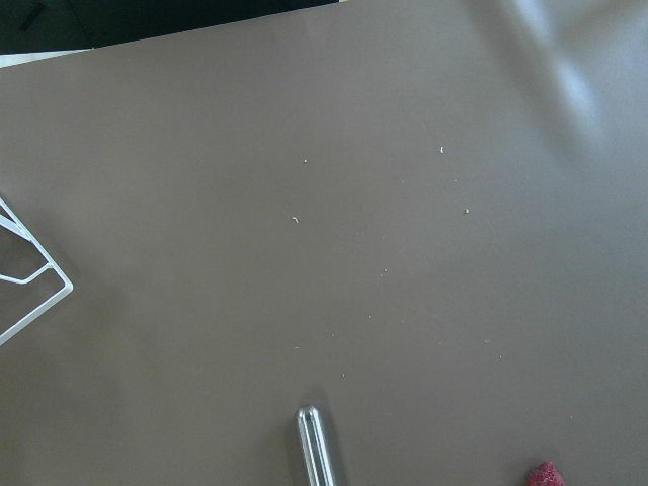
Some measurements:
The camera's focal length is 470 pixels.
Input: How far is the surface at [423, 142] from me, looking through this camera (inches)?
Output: About 19.9 inches
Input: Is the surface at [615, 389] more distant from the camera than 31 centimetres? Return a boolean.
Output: True
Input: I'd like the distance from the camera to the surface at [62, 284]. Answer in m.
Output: About 0.421 metres
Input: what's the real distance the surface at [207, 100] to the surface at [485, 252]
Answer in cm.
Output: About 32.5 centimetres
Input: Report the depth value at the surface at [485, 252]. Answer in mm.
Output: About 479 millimetres
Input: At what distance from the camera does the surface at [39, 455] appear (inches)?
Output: About 15.1 inches
